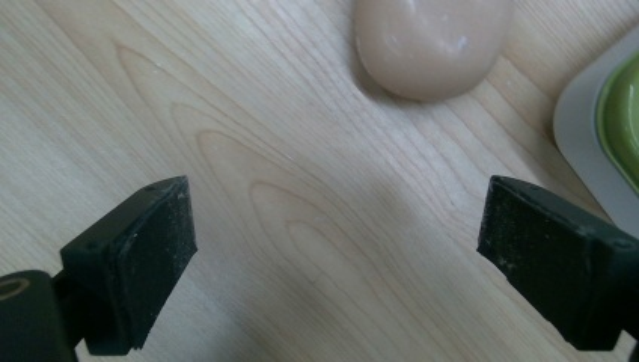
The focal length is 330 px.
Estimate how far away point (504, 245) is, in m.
0.085
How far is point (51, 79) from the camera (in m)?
0.130
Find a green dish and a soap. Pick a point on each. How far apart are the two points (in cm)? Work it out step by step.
Green dish: pixel (618, 107), depth ≈ 10.4 cm
Soap: pixel (428, 41), depth ≈ 10.9 cm
Gap across the image ≈ 6.4 cm
Depth gap = 10.9 - 10.4 = 0.5 cm
Total distance = √(gap across the image² + depth gap²) = √(6.4² + 0.5²) = 6.4 cm
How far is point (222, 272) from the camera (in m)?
0.136
